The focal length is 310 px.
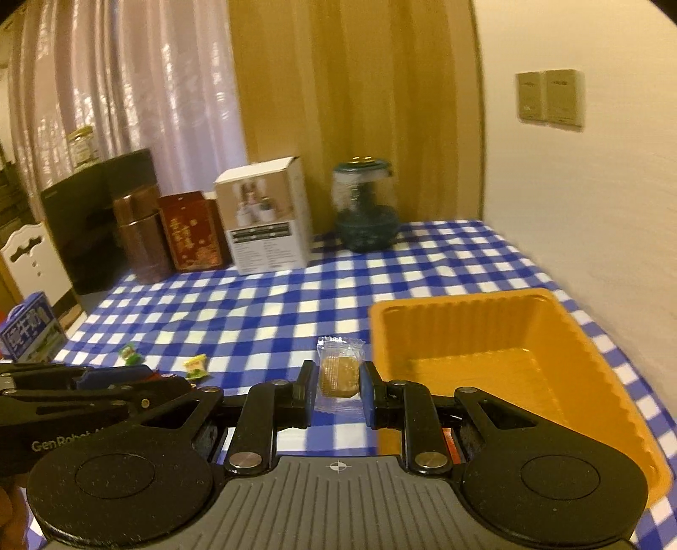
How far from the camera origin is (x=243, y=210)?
510 mm

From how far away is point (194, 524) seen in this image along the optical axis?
37mm

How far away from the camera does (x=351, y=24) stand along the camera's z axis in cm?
45.4

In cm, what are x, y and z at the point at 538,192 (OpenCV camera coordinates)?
(34.4, -17.1, 44.3)

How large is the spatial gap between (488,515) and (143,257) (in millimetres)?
681

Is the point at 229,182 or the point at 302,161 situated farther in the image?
the point at 302,161

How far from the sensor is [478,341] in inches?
12.90

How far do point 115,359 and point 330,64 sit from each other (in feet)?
2.108

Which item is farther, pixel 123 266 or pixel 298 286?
pixel 123 266

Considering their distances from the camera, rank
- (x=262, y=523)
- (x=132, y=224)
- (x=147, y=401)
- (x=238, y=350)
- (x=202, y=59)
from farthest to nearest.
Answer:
1. (x=202, y=59)
2. (x=132, y=224)
3. (x=238, y=350)
4. (x=147, y=401)
5. (x=262, y=523)

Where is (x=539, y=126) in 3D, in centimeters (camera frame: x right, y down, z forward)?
(33.2, -27.2, 38.7)

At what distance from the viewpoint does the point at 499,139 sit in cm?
52.8

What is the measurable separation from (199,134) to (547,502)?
164.7 centimetres

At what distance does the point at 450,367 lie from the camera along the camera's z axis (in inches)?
12.71

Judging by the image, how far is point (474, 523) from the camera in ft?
0.127

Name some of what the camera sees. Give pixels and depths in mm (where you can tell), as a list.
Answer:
- clear-wrapped brown sweet [338, 372]
- orange tray [600, 368]: 201 mm

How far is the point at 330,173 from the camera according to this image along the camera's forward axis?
0.620 metres

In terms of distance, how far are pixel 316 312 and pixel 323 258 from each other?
0.549 feet
